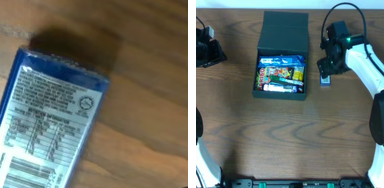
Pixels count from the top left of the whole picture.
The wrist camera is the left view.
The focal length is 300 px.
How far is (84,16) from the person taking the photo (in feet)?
0.443

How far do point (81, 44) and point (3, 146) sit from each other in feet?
0.187

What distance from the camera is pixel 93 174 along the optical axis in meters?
0.154

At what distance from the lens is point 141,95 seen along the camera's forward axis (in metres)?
0.146

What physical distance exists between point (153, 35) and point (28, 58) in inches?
2.34

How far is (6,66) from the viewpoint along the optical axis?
13.7 centimetres

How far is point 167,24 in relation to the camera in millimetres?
140

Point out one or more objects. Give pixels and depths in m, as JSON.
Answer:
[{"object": "small blue rectangular packet", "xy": [40, 144], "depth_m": 0.123}]

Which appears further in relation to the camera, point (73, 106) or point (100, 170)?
point (100, 170)

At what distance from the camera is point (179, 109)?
15.0 centimetres

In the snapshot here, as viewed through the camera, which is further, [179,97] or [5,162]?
[179,97]

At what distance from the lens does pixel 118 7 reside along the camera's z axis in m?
0.136

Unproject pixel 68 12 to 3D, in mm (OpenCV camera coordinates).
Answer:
(-12, -36, 134)

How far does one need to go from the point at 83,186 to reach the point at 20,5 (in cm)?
9.4

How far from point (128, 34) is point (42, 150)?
6.4cm

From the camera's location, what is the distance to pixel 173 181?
6.27 inches

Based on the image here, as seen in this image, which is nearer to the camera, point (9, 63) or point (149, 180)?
point (9, 63)

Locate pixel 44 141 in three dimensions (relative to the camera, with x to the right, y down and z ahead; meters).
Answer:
(-0.021, 0.019, 0.123)
